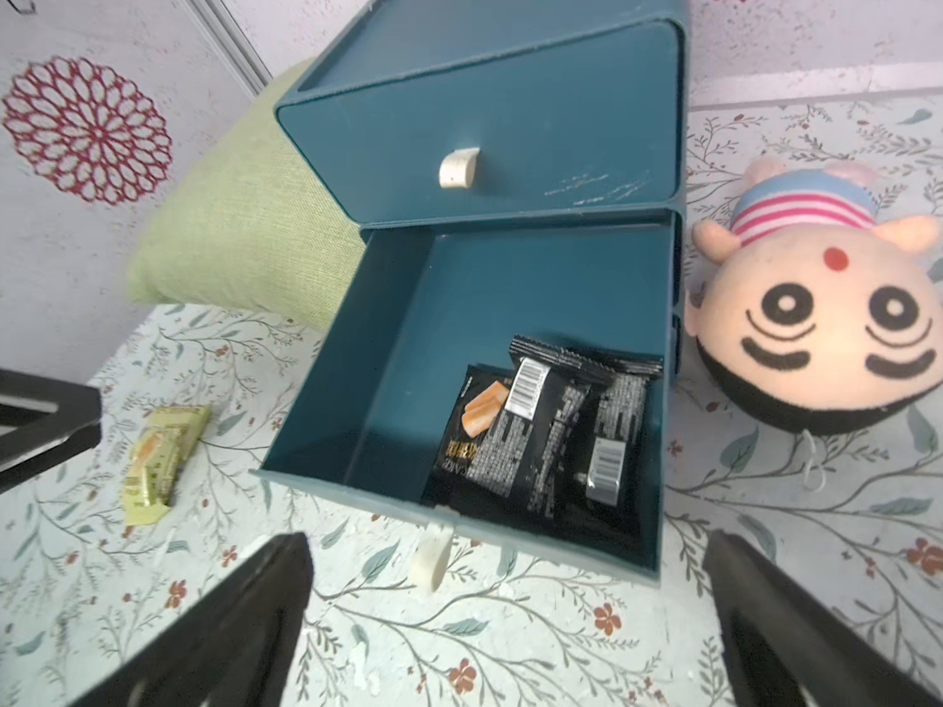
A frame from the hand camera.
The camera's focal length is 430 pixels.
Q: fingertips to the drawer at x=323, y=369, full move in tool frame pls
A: 10.4 cm left / 4.2 cm down / 13.8 cm forward
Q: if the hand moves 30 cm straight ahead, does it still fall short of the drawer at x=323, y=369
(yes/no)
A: no
